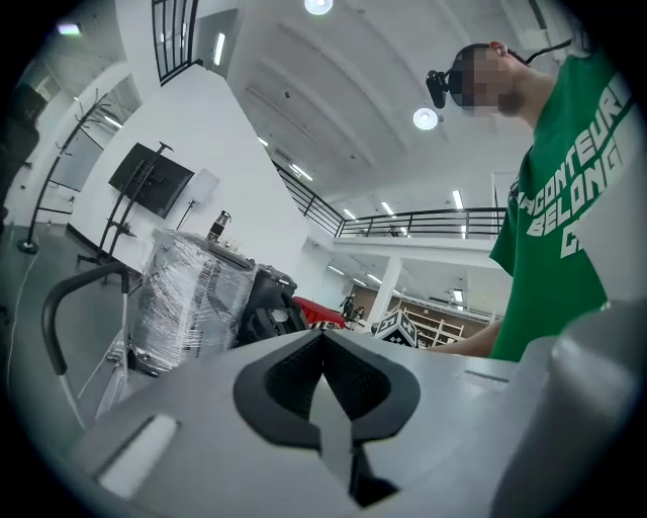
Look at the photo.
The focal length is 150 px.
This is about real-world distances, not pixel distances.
The Euclidean distance from the point at 352,156 to the point at 335,166 measures 1.29 meters.
Out of the point at 291,266 and the point at 335,166, closest to the camera is the point at 291,266.
The camera sees the point at 255,303 at a depth of 1.62 meters.
In this image, the depth of the point at 404,128 is roughly 3.52 meters.
The point at 352,156 is more remote from the camera than the point at 232,256 by 4.08 meters.
The point at 459,295 has a depth from the camera of 3.30 meters.
Between the point at 459,295 and the point at 404,128, the distance is 5.07 meters.
The point at 232,256 and the point at 291,266 are 1.95 meters apart.
